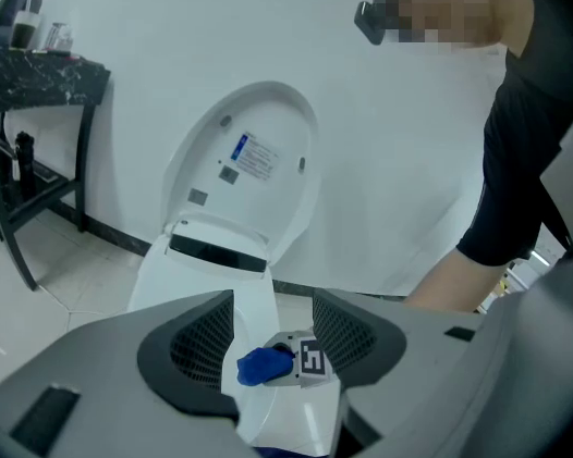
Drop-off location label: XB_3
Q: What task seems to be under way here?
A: Probably cleaning a toilet
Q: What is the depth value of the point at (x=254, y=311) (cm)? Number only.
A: 45.7
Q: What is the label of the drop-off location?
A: The drop-off location is labelled XB_3.
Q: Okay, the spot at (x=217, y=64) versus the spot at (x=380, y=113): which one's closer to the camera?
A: spot at (x=217, y=64)
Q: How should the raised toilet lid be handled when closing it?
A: Lower it slowly and gently
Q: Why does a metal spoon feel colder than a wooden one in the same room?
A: Metal conducts heat away from your hand faster than wood does.
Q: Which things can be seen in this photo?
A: Toilet, raised lid, dark table, gripper jaws, blue item, person's limb, tiled floor
